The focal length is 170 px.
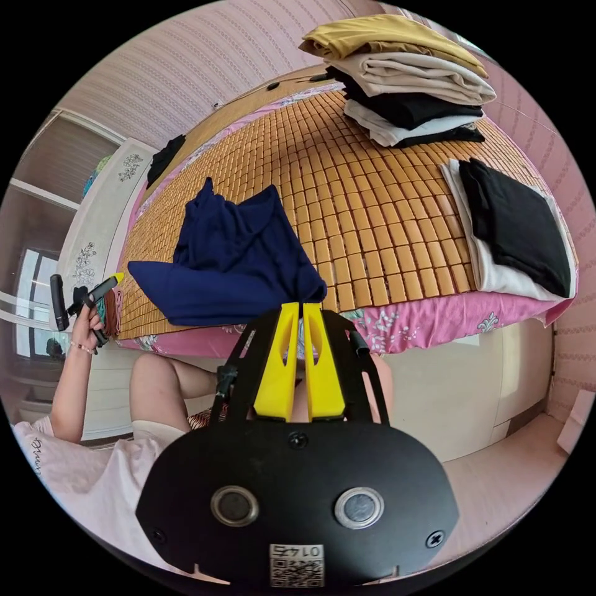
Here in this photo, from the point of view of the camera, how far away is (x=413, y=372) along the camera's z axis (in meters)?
0.674

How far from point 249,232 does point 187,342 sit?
33.9 centimetres

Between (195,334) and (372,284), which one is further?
(195,334)

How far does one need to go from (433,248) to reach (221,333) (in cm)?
44.2

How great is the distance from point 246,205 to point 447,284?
0.445 meters

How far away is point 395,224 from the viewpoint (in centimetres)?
25.1

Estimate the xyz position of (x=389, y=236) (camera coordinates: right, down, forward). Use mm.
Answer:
(149, -114, 254)

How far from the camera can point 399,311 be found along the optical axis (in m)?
0.237

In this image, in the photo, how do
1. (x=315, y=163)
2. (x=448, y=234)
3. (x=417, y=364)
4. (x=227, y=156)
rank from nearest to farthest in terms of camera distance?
(x=448, y=234) → (x=315, y=163) → (x=227, y=156) → (x=417, y=364)

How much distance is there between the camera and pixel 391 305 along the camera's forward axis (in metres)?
0.241

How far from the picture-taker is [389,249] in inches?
9.87

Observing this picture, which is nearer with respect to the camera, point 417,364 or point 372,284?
point 372,284

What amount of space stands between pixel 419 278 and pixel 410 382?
68.4cm

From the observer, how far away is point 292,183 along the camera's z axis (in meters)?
0.344

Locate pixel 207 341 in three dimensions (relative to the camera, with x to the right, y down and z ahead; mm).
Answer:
(-228, 88, 388)

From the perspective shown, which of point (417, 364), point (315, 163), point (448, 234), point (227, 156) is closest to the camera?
point (448, 234)

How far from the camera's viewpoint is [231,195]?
0.433m

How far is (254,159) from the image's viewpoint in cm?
42.8

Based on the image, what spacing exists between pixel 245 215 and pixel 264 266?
147mm

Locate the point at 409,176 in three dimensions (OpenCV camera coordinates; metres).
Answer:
(0.216, -0.254, 0.245)

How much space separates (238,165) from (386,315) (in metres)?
0.633

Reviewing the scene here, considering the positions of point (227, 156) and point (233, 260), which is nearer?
point (233, 260)

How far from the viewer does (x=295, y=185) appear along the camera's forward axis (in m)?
0.340
